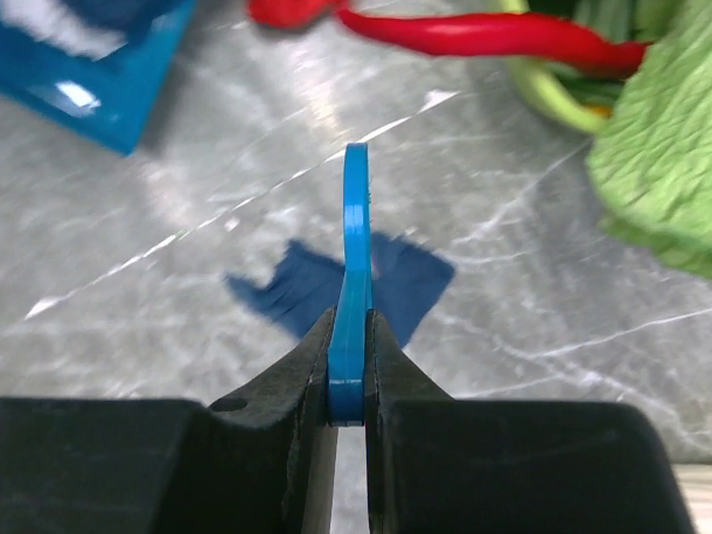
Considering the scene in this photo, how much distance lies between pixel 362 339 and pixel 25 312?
30.3 centimetres

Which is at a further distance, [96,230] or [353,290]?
[96,230]

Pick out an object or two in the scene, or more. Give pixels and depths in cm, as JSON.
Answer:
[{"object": "flat dark-blue paper scrap", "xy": [287, 295], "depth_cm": 31.8}, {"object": "thin blue plastic sweeper", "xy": [355, 243], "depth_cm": 15.6}]

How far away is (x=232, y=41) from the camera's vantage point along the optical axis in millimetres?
297

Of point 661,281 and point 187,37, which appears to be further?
point 661,281

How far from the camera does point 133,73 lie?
0.27m

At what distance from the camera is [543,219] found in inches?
12.63

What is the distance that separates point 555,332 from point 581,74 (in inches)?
7.03

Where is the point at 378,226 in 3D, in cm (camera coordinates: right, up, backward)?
(1.6, 2.8, -31.6)

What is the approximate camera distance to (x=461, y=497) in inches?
1.13

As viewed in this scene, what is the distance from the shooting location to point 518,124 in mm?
311

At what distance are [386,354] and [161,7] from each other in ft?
0.82

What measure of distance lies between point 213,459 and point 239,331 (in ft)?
0.96

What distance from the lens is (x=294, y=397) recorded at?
0.254 feet

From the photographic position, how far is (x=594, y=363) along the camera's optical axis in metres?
0.34

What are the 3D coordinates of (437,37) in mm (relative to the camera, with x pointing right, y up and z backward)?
(37, 103, -204)

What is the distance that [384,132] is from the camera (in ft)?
1.01
